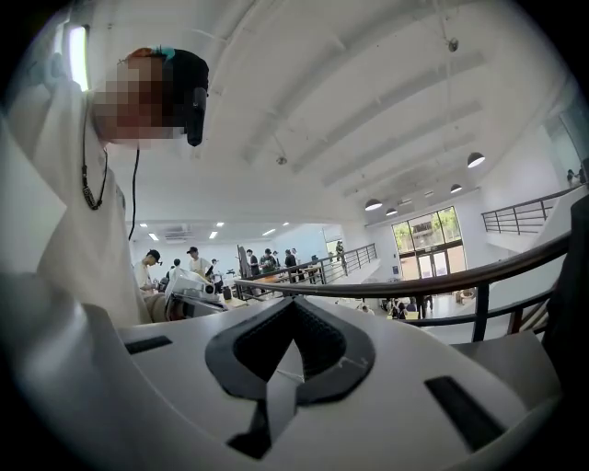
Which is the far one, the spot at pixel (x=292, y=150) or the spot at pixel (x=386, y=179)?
the spot at pixel (x=386, y=179)
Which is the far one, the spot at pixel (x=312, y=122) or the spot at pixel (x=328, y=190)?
the spot at pixel (x=328, y=190)
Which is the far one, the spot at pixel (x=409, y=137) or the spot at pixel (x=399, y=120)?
the spot at pixel (x=409, y=137)
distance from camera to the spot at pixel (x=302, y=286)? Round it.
4 feet
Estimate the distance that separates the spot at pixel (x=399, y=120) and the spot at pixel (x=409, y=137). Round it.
2 feet
